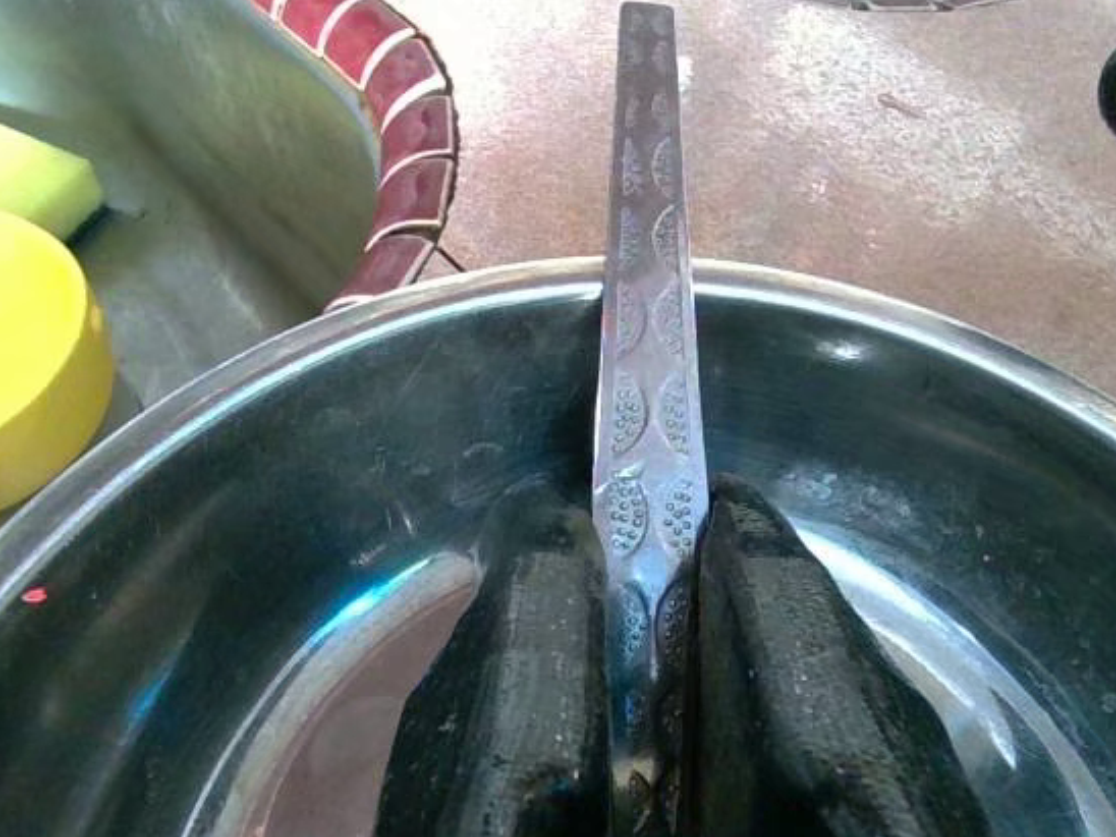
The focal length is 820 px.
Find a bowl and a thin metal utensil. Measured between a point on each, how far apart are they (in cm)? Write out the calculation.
Bowl: at (168, 671), depth ≈ 10.1 cm
Thin metal utensil: at (652, 477), depth ≈ 9.5 cm
Difference across the image ≈ 6.5 cm
Depth difference = 10.1 - 9.5 = 0.6 cm
Total distance = √(difference across the image² + depth difference²) = √(6.5² + 0.6²) = 6.5 cm
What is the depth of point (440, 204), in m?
0.149
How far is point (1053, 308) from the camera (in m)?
0.150
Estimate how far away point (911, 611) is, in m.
0.116
